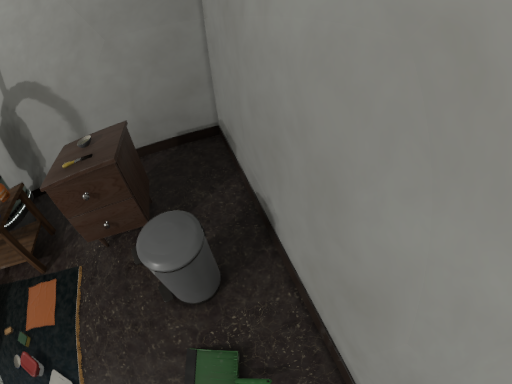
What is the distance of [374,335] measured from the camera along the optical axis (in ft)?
1.315

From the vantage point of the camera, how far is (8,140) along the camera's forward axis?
1.037 meters

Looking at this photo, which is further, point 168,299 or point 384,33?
point 168,299

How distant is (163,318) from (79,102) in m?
1.593

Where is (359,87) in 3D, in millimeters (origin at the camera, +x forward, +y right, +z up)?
(289, 157, 158)

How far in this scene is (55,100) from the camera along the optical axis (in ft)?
3.654

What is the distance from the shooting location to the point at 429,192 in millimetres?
224

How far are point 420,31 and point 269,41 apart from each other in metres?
0.441

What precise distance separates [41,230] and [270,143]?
6.119 feet

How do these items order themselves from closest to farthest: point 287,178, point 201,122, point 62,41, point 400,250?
point 400,250 → point 287,178 → point 62,41 → point 201,122

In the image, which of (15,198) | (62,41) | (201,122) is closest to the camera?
(15,198)

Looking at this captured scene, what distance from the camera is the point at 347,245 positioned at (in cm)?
45.6

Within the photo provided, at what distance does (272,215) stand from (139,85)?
1336mm

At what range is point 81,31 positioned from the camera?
0.908 metres

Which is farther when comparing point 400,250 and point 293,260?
point 293,260

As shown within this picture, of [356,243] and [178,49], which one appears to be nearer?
[356,243]

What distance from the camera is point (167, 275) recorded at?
65.4cm

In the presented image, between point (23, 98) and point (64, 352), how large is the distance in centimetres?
177.5

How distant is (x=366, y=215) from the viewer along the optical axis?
1.207ft

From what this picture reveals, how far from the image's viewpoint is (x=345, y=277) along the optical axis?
494mm

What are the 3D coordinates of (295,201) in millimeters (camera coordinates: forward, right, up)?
(689, 123, -30)

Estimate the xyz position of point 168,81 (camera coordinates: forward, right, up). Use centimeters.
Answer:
(143.7, -64.8, 81.9)

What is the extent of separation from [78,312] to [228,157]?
142.0 cm
